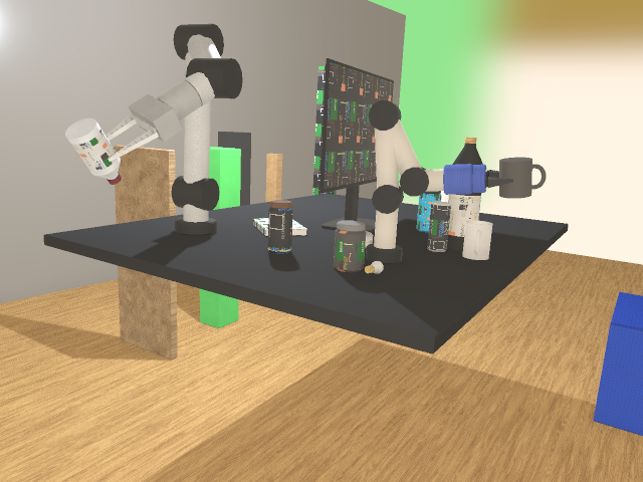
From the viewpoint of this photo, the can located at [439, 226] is 141 centimeters away.
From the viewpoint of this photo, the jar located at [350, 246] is 116 centimeters away.
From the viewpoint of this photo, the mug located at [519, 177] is 116 centimeters away.
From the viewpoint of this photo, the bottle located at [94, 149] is 110 centimeters away.
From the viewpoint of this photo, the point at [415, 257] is 135 centimeters away.
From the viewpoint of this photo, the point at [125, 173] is 252 centimeters away.
